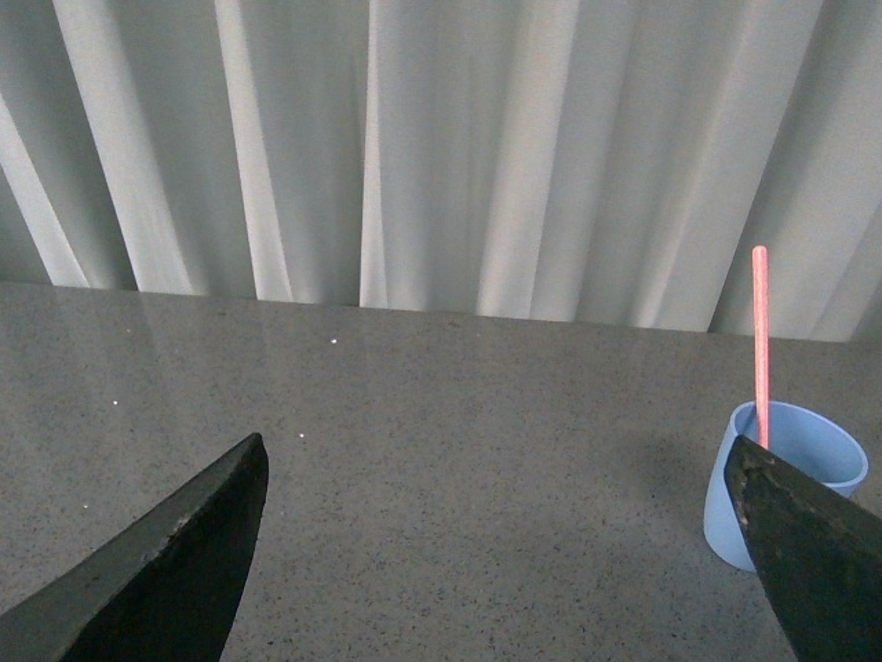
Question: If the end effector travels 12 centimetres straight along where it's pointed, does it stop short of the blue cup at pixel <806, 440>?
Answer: yes

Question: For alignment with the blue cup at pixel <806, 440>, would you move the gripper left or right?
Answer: right

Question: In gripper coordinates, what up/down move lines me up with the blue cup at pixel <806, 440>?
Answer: down 17.5 centimetres

